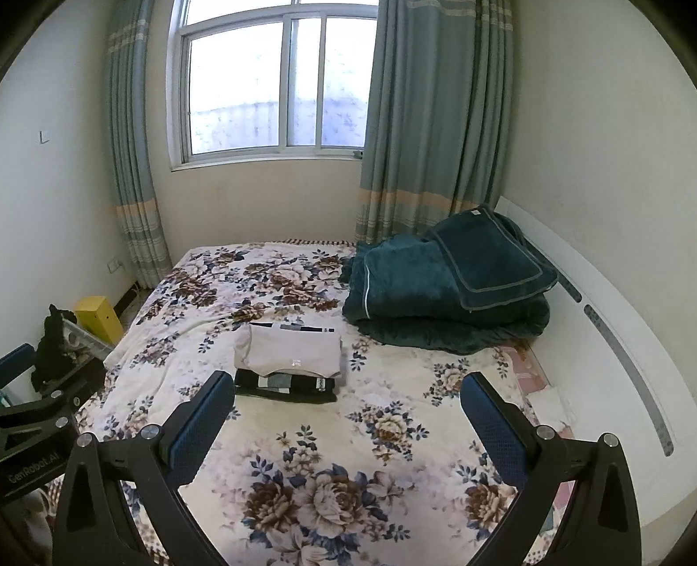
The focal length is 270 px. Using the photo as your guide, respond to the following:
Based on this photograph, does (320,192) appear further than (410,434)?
Yes

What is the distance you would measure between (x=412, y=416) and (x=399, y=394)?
0.296ft

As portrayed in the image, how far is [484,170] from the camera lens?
1.377 meters

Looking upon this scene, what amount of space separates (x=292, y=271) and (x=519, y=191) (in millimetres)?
1321

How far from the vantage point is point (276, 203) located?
164.8 centimetres

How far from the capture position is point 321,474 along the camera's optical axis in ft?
1.883

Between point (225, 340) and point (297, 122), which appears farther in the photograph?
point (297, 122)

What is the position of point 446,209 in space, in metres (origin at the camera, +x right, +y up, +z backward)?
(0.608, 0.460, -1.572)

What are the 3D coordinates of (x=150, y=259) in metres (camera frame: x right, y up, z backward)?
(-1.545, 0.203, -1.708)

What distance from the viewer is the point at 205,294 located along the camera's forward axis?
1136mm

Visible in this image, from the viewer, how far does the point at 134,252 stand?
1661 millimetres

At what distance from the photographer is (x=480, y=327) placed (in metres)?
0.881

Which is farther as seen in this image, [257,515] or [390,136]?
[390,136]

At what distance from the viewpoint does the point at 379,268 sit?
1033 mm

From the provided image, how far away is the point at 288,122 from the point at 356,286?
1.203 metres

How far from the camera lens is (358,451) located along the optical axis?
2.108ft

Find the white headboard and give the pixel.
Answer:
[614,313]

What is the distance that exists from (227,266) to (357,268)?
0.698 metres
